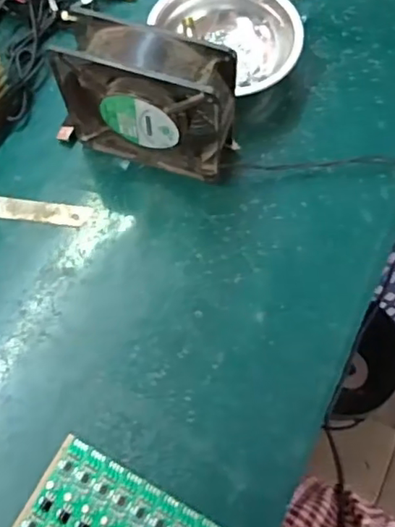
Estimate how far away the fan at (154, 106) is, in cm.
42.2
